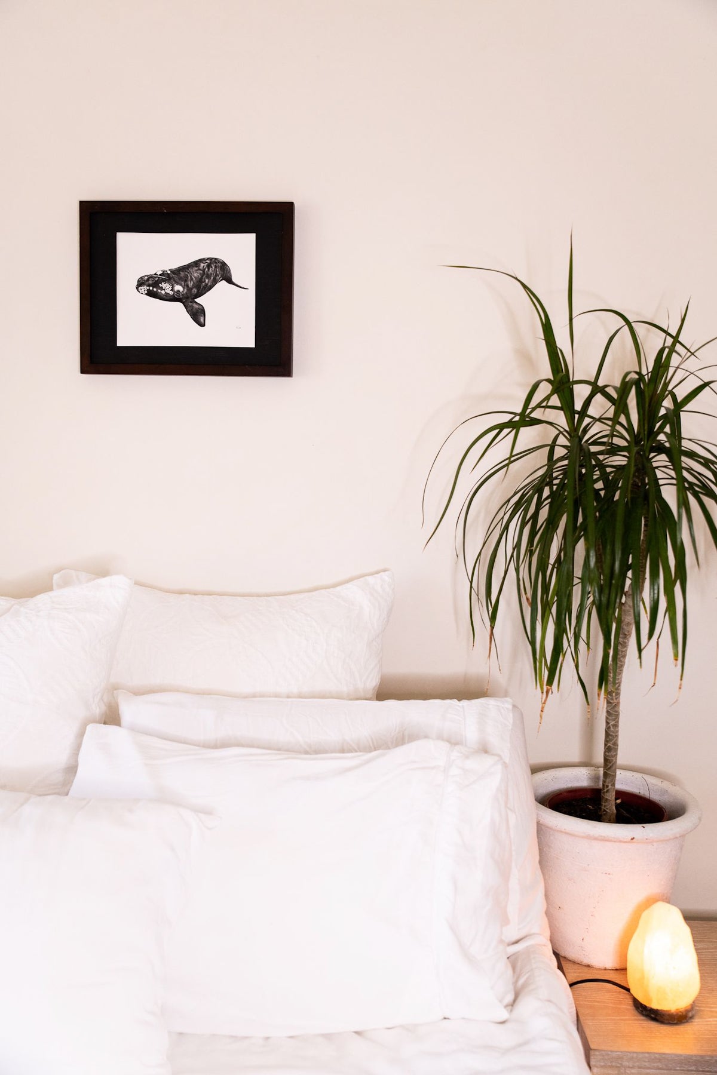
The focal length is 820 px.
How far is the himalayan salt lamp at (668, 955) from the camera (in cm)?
127.8
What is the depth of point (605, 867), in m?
1.424
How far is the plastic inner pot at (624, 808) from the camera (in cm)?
156.6
